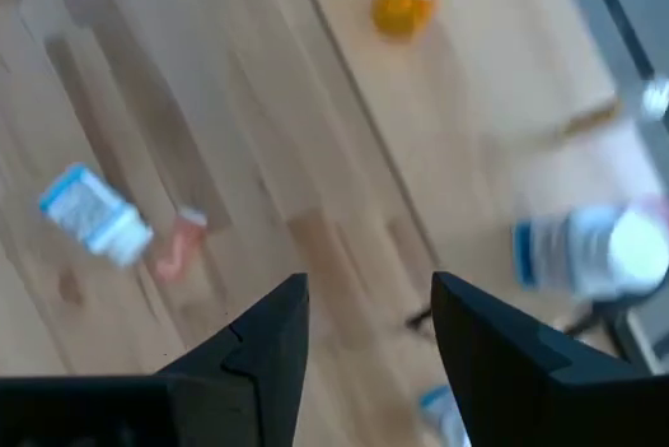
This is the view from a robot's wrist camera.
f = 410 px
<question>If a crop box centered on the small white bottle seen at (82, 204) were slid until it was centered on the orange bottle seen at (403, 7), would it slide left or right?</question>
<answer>Right</answer>
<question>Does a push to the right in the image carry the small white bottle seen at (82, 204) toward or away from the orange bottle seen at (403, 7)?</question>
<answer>Toward</answer>
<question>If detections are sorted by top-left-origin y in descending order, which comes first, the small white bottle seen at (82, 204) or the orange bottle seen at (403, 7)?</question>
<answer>The small white bottle</answer>
